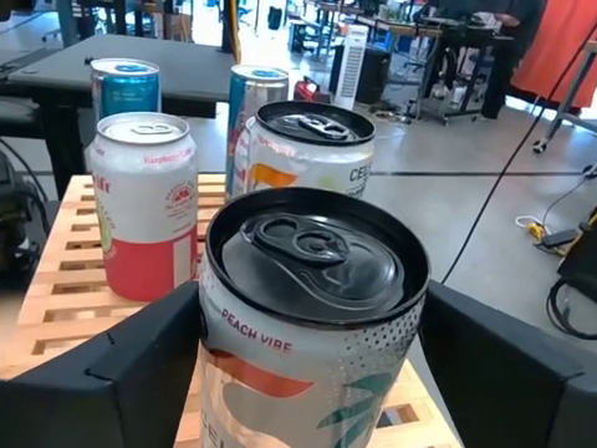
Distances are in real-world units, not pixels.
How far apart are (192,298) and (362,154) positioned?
0.104m

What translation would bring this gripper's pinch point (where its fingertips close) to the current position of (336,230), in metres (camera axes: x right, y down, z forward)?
(0.006, -0.017, -0.003)

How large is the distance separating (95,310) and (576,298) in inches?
93.32

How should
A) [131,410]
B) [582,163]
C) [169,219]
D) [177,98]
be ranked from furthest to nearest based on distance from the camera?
1. [582,163]
2. [177,98]
3. [169,219]
4. [131,410]

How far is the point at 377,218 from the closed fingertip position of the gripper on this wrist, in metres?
0.027

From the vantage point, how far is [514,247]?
244.2 centimetres

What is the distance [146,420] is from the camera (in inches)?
2.71

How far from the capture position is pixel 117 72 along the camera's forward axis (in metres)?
0.297

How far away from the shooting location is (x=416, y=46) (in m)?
5.063

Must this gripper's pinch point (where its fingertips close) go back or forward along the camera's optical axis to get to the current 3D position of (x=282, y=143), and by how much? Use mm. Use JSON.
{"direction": "forward", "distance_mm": 55}

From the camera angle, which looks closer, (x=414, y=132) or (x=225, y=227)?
(x=225, y=227)

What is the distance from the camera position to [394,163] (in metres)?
3.281

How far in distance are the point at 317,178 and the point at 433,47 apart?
4.788m

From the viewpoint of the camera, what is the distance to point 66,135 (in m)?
0.858

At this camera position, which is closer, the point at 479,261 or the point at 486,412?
the point at 486,412

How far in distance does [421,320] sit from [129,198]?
0.187m

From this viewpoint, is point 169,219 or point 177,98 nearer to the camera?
point 169,219

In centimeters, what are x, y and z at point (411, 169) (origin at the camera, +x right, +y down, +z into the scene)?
(87.3, -42.2, 319.8)

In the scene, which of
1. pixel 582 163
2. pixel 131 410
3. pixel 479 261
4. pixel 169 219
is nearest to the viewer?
pixel 131 410

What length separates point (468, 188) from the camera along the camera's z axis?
10.034 ft

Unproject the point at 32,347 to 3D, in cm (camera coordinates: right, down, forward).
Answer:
(-16.5, 7.7, 23.9)

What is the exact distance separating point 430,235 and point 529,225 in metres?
0.747

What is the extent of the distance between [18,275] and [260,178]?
1.520 ft

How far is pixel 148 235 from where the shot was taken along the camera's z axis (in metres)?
0.249

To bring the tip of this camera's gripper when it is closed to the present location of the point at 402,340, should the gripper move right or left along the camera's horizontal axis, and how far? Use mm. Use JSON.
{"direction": "right", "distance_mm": 18}

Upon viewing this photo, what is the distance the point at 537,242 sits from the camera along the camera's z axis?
2.523 meters

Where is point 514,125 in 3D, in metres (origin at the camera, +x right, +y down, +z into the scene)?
(2.442, -1.122, 4.698)
